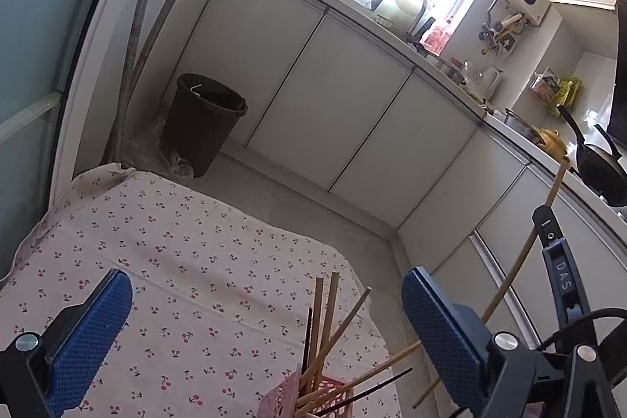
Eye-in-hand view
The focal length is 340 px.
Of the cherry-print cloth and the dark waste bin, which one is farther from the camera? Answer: dark waste bin
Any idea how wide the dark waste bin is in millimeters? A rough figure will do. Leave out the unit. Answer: 209
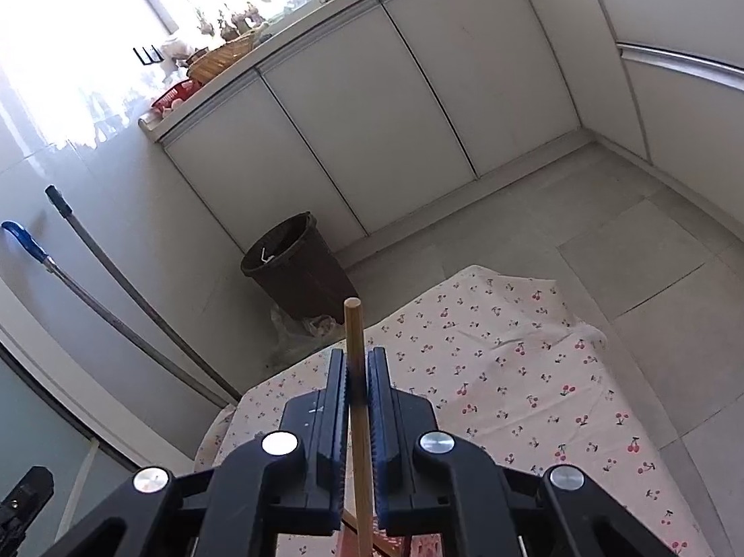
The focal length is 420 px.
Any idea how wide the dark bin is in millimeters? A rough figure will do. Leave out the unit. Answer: 216
